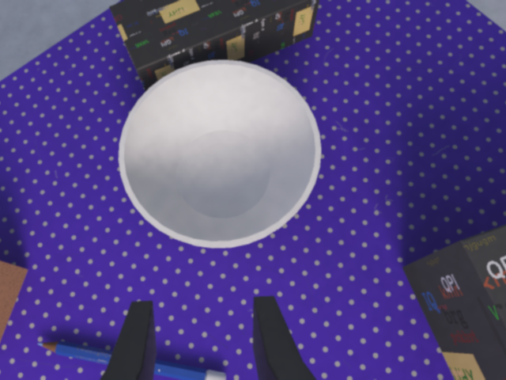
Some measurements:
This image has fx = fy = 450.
- How should the jaws travel relative to themselves to get to the box at (208, 31)?
- 0.7cm right / 7.0cm up / 20.3cm forward
- move needed by the fingertips to reach the pencil, gripper frame
- 5.6cm left / 10.6cm down / 11.7cm forward
- How far does the TCP still need to travel forward to reach the level of the bowl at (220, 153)?
- Around 19.1cm
- How far back from the lens is pixel (490, 164)?
- Around 28.8cm
- The gripper tips — how far from pixel (168, 138)?
- Around 19.2cm
